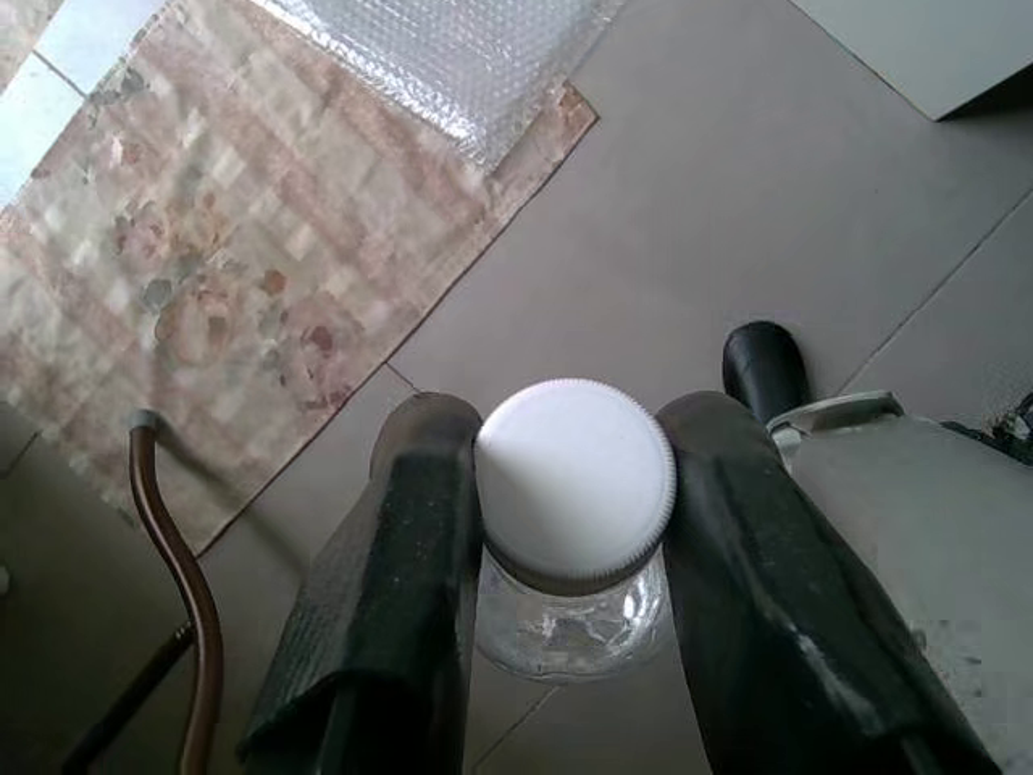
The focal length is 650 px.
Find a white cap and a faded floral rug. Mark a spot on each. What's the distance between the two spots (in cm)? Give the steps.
White cap: pixel (575, 460), depth ~ 8.0 cm
Faded floral rug: pixel (238, 226), depth ~ 65.3 cm
Offset in the image plane ~ 33.9 cm
Depth offset = 65.3 - 8.0 = 57.3 cm
Total distance = sqrt(offset in the image plane**2 + depth offset**2) = sqrt(33.9**2 + 57.3**2) = 66.6 cm
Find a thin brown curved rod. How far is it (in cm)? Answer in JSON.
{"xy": [173, 549], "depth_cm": 58.4}
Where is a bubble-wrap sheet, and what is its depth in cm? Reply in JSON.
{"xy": [475, 65], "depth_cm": 59.5}
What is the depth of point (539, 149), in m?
0.603
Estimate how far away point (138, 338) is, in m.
0.677
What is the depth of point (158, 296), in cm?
67.1
